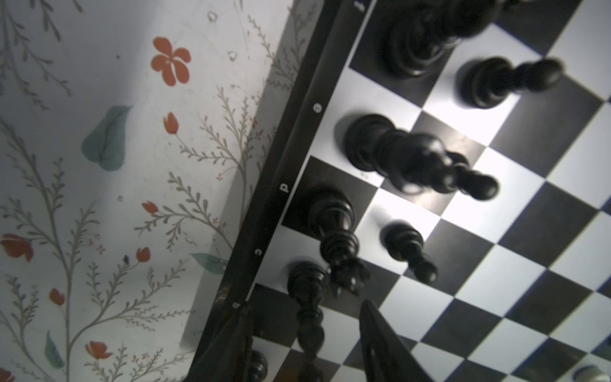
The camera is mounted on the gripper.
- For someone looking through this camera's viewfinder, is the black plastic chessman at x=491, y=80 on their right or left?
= right
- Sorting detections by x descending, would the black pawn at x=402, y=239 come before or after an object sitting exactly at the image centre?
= before
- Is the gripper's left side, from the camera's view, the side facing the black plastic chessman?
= no
